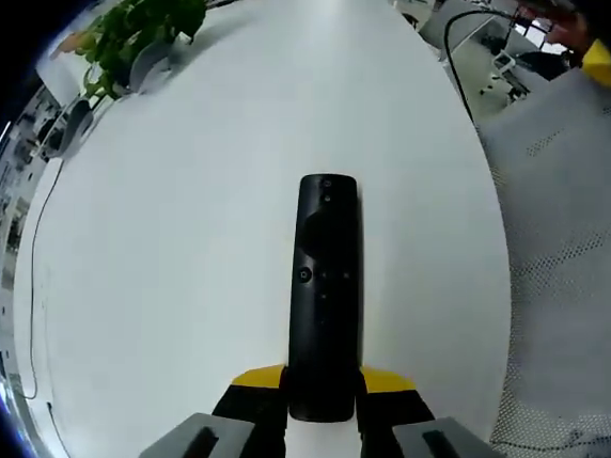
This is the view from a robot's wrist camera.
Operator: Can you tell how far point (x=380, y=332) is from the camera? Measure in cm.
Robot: 11.6 cm
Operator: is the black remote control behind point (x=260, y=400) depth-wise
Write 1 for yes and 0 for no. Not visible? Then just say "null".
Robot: 1
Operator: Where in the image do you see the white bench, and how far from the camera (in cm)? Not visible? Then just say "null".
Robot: (x=185, y=216), 15.8 cm
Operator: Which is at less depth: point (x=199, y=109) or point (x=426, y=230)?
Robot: Point (x=426, y=230)
